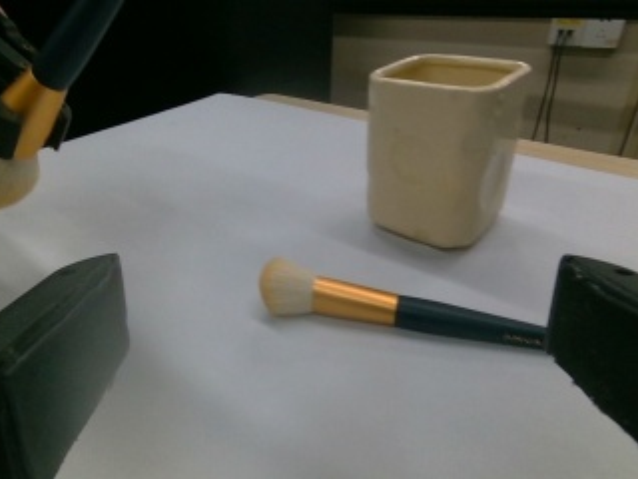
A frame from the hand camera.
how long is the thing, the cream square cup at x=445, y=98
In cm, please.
It's about 13.3cm long.
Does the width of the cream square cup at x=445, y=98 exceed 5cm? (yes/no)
Yes.
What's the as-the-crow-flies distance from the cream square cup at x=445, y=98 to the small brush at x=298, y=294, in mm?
I'd say 135mm.
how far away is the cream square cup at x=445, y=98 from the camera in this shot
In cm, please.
The depth is 23.8cm.
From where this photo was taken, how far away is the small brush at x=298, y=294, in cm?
23.9cm, roughly.
